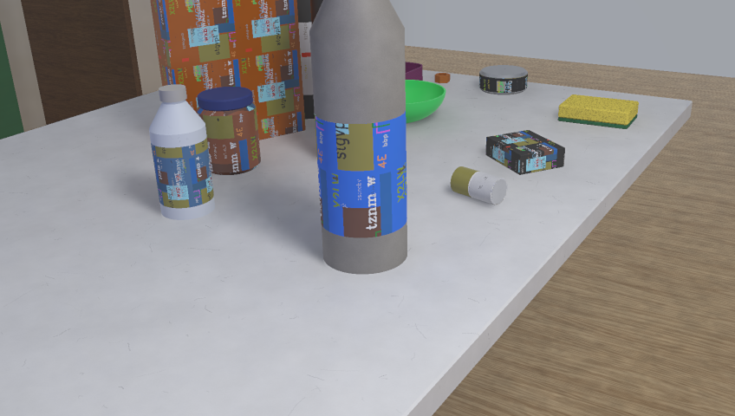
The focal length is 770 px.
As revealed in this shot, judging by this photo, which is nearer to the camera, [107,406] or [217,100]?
[107,406]

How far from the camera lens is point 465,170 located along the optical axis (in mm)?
931

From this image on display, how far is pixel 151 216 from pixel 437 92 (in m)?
0.54

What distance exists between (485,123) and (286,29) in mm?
338

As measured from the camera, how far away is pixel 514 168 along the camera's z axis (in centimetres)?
100.8

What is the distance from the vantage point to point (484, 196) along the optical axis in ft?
2.97

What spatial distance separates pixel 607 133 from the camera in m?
1.15

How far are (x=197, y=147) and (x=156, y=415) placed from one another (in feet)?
1.25

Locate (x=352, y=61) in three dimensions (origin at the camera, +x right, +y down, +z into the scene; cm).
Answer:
(-1.3, -12.9, 68.2)

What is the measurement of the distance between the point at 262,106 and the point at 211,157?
160 millimetres

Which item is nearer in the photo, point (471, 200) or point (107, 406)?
point (107, 406)

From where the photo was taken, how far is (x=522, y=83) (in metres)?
1.35

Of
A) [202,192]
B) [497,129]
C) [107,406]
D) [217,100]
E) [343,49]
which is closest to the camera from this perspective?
[107,406]

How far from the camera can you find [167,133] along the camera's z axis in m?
0.86

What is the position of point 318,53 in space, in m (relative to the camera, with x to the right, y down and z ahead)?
(-0.044, -0.139, 0.696)

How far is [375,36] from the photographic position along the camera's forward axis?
26.65 inches

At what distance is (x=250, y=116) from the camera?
3.337 feet

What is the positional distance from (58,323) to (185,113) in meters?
0.28

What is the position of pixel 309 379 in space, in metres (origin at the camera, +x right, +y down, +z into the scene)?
(-0.045, 0.135, 0.610)

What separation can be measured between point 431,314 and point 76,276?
0.36m

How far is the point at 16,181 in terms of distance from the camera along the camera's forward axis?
1.04m

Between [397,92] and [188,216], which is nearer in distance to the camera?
[397,92]

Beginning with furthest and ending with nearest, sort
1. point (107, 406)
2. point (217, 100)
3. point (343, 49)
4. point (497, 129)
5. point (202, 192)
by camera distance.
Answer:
point (497, 129) → point (217, 100) → point (202, 192) → point (343, 49) → point (107, 406)
